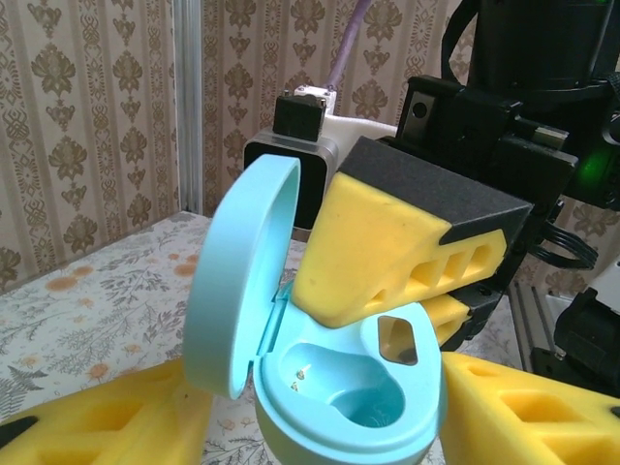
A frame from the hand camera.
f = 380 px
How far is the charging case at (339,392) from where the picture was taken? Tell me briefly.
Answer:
7.7 centimetres, roughly.
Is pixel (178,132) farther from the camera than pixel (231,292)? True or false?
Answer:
true
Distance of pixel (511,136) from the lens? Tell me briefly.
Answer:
Maybe 12.8 centimetres.
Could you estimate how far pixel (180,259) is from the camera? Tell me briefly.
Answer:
Roughly 67.2 centimetres.
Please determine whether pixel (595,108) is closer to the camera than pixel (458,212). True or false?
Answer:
false
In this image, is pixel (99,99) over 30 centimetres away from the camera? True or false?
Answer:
true
